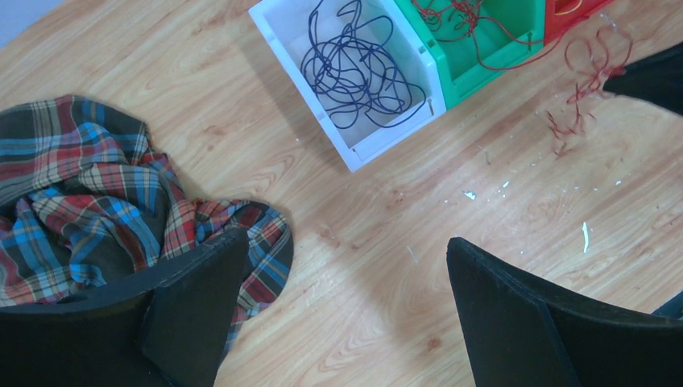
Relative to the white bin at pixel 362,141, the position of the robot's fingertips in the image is lower.
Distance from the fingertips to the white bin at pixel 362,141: 221 mm.
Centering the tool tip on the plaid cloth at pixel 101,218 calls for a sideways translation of 246 mm left.
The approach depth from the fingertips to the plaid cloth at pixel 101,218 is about 117 mm.
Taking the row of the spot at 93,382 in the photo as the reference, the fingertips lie above it.
